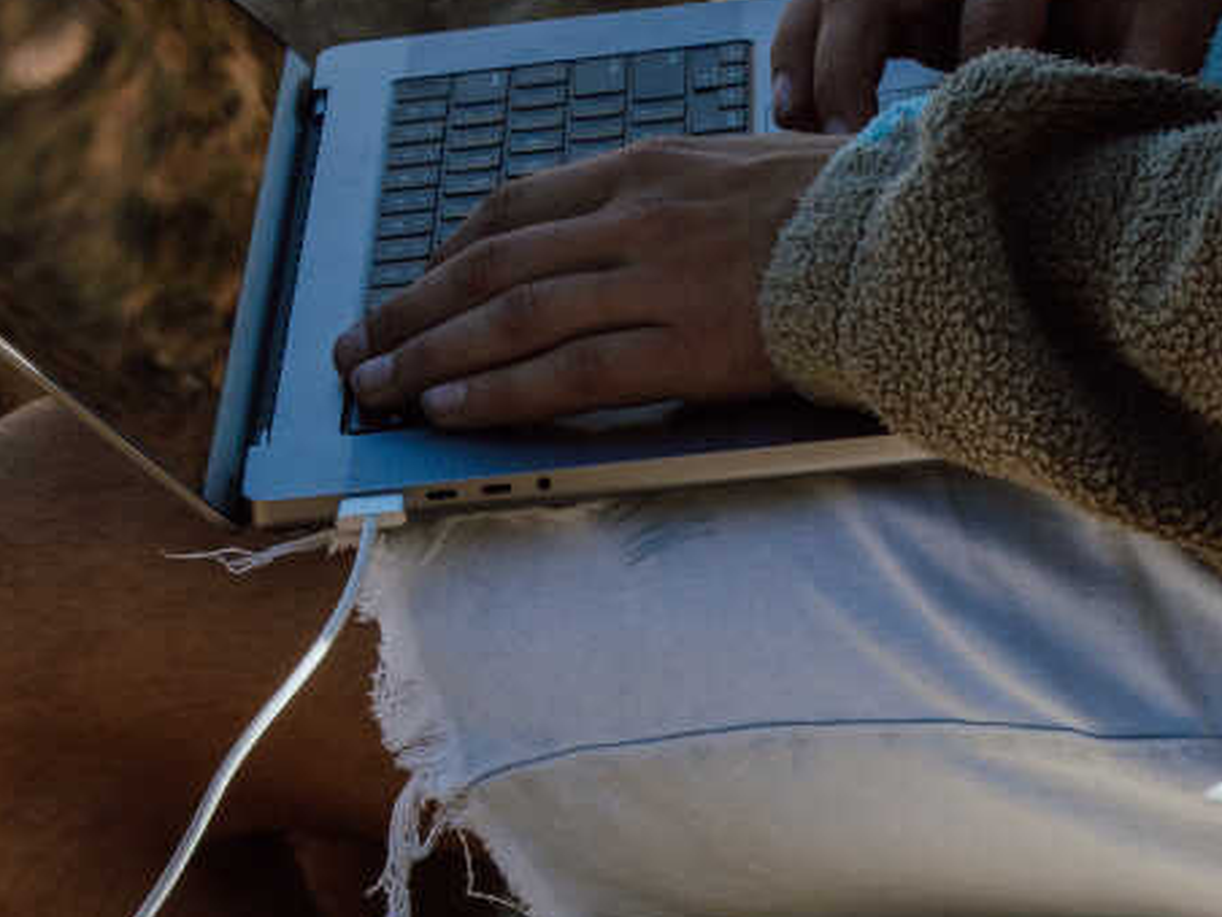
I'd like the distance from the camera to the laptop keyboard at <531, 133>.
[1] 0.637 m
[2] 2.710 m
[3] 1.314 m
3
